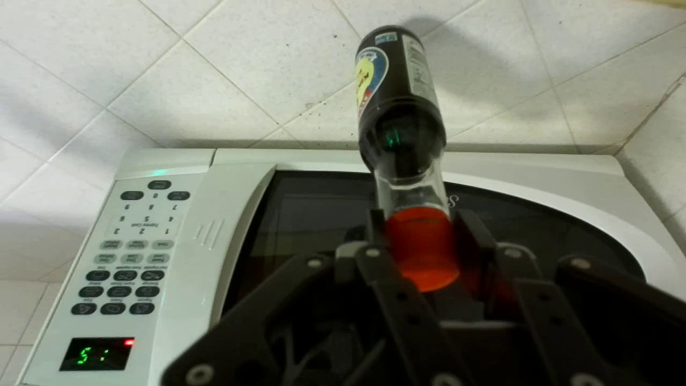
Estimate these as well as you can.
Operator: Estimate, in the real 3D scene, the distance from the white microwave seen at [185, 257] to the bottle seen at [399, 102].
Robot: 0.172 metres
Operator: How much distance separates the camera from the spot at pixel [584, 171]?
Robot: 0.359 metres
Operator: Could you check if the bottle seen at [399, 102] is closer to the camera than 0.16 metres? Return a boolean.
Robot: false
